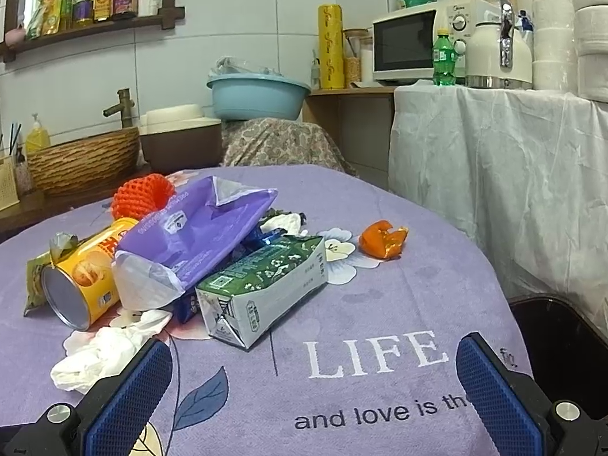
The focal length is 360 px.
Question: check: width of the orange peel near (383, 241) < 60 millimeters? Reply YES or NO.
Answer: YES

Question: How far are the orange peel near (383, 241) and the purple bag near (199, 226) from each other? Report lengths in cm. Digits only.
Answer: 19.3

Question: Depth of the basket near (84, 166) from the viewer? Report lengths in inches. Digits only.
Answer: 30.9

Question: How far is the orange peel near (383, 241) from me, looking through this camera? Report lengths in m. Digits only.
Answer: 0.380

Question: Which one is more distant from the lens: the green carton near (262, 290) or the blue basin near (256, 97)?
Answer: blue basin

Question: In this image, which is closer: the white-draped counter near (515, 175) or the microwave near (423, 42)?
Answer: white-draped counter

